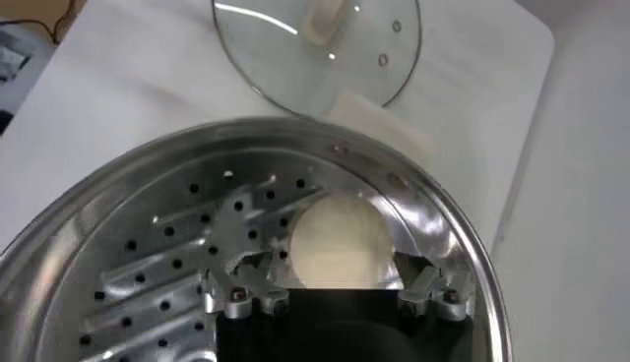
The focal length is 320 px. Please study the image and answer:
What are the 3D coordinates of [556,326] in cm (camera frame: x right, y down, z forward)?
(26.0, 15.7, 35.0)

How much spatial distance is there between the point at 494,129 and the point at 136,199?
0.48m

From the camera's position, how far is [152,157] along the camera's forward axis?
229mm

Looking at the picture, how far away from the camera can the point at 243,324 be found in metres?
0.14

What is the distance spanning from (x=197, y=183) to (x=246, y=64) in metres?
0.20

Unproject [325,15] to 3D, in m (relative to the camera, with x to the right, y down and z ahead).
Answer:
(0.008, -0.193, 0.370)

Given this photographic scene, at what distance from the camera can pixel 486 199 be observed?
0.47m

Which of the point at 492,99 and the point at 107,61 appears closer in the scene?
the point at 107,61

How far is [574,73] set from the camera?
0.48 m

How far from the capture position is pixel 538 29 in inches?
20.60

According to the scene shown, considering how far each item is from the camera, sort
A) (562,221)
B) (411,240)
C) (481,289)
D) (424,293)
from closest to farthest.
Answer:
1. (424,293)
2. (481,289)
3. (411,240)
4. (562,221)

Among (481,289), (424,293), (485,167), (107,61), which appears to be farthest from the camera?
(485,167)

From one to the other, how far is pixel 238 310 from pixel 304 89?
1.041 ft

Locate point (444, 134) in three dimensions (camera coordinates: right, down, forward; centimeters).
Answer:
(18.0, -6.9, 46.1)

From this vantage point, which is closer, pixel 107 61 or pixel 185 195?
pixel 185 195

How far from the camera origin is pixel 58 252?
0.677ft

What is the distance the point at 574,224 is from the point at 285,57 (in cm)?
40.3

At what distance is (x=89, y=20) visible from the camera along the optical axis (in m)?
0.35

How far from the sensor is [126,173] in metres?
0.22

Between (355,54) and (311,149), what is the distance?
0.24 meters

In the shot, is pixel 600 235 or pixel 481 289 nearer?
pixel 481 289

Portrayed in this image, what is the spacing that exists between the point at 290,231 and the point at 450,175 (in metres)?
0.29

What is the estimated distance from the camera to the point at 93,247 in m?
0.19
